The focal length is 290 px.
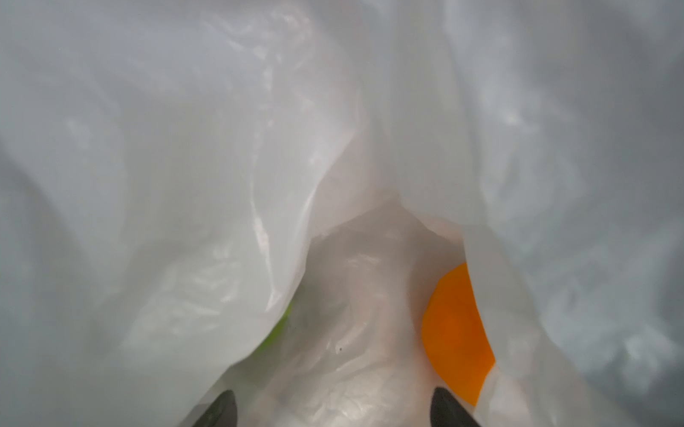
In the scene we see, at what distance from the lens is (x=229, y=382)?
0.498 feet

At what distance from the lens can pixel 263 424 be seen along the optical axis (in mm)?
146

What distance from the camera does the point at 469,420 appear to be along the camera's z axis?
0.073 meters

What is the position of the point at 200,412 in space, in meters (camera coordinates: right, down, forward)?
(-0.072, 0.094, 0.134)

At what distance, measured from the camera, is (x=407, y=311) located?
0.602ft

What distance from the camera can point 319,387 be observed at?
0.159 metres

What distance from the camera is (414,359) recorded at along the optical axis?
0.569 ft

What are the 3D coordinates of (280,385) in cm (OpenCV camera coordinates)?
(-3.5, 9.2, 15.5)

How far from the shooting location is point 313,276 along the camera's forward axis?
18.1cm

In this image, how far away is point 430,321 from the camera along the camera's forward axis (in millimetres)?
162

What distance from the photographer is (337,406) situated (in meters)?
0.157

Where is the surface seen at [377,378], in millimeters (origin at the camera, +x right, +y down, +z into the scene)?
(21, 93, 166)
